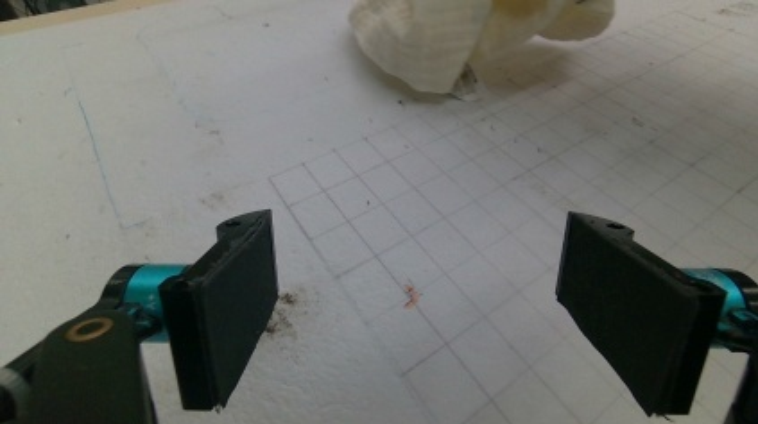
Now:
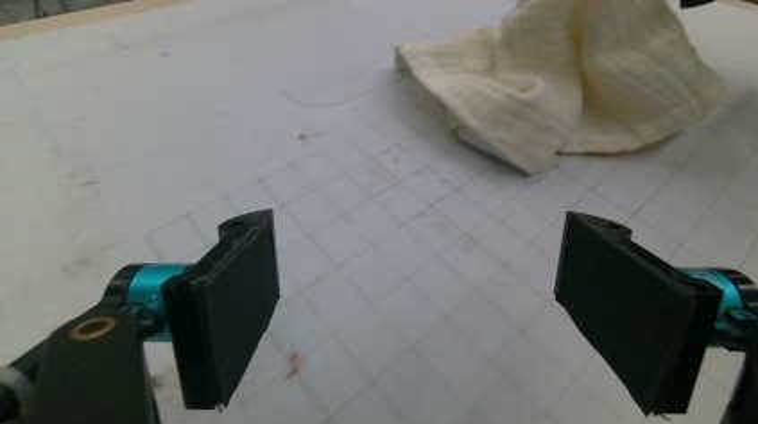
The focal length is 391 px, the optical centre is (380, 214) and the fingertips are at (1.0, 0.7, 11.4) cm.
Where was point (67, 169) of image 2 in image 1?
[193, 120]
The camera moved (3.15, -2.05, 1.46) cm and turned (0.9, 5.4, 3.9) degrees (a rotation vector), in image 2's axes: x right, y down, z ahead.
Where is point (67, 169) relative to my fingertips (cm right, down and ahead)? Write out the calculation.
Same point in image 1: (193, 120)
Lens distortion: small
Without the rotation = (193, 120) rotated by (-0.9, -5.4, -3.9) degrees = (140, 137)
Disparity in x = 140 - 67 = 73 px
Pixels from centre = 140 - 380 = -240 px
Depth = (focal length · move right - pixels from centre · move ahead) / disparity = (391 · 3.15 - (-240) · 1.46) / 73 = (1231.65 - (-350.4)) / 73 = 1582.05 / 73 = 21.7 cm
Right of the camera ≈ -17.6 cm
Down from the camera ≈ -2.6 cm
Offset = (right, down, depth) - fingertips = (-17.6, -2.6, 21.7) - (1.0, 0.7, 11.4) = (-18.6, -3.3, 10.3) cm
Is that point where the fingertips would close? no
